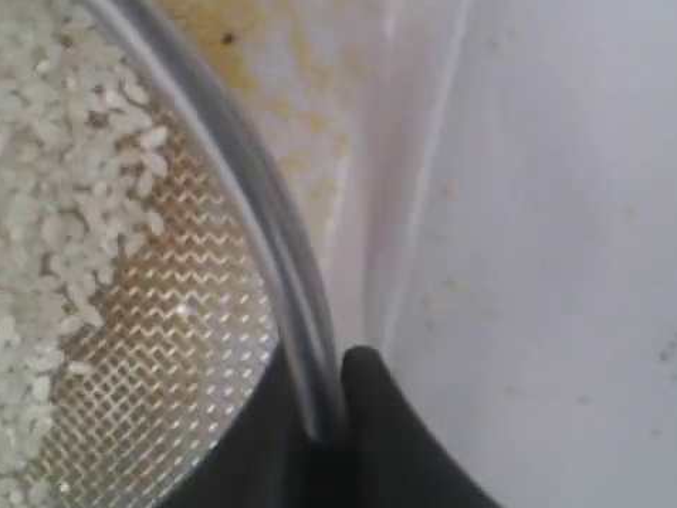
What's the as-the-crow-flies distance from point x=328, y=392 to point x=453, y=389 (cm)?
7.0
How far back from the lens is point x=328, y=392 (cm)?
9.5
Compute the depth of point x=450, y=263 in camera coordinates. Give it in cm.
15.4
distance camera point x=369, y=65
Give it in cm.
14.2
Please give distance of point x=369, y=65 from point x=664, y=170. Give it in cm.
6.4
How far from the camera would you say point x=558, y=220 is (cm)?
14.8
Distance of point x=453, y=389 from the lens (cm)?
15.8
